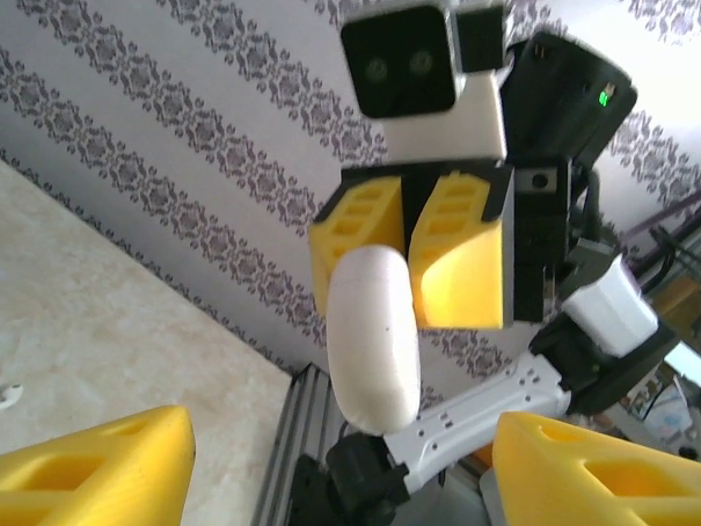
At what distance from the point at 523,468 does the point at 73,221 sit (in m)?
0.715

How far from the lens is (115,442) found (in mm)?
71

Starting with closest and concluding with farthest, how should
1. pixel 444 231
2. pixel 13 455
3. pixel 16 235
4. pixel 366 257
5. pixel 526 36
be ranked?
pixel 13 455, pixel 366 257, pixel 444 231, pixel 16 235, pixel 526 36

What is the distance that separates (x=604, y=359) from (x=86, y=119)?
0.769m

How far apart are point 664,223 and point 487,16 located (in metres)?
0.684

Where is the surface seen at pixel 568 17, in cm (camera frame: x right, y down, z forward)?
(29.4, -33.0, 61.5)

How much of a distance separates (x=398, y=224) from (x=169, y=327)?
532 mm

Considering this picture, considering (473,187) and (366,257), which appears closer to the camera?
(366,257)

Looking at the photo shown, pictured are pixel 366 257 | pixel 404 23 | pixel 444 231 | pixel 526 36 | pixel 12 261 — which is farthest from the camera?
pixel 526 36

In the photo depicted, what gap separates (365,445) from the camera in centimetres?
47.0

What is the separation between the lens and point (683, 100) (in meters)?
0.644

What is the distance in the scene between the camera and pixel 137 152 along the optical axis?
27.54 inches

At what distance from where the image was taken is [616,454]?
0.235ft

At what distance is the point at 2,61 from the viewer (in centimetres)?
66.4

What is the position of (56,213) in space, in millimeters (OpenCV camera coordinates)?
(-416, -70, 631)

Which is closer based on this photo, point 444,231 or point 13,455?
point 13,455

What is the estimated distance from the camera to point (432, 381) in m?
0.810

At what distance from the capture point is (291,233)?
730 mm

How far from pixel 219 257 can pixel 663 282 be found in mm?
689

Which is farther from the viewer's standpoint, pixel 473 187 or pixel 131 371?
pixel 131 371

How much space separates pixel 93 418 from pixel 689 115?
84.6 centimetres

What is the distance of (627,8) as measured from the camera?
609 millimetres

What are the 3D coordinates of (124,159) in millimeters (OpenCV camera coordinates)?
(-354, -162, 703)
